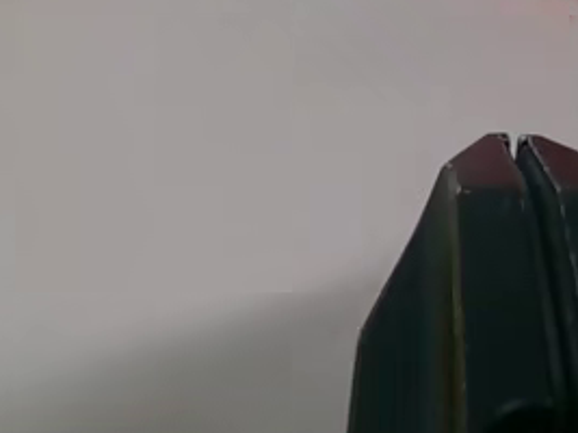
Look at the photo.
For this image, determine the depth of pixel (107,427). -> The camera's distance to pixel (107,427) comes out to 6.3 in.
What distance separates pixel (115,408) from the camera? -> Along the camera's viewing axis, pixel (115,408) is 6.4 in out.
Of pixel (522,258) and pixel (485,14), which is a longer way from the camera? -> Of pixel (522,258) and pixel (485,14), the camera is farther from pixel (485,14).
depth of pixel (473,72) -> By my estimate, pixel (473,72) is 8.3 in from the camera.
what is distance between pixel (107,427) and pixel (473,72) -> The estimated distance from pixel (473,72) to pixel (107,427) is 4.6 in.
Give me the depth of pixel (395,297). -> The photo places pixel (395,297) at a depth of 2.9 in.
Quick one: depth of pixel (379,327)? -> From the lens, pixel (379,327) is about 2.8 in away.
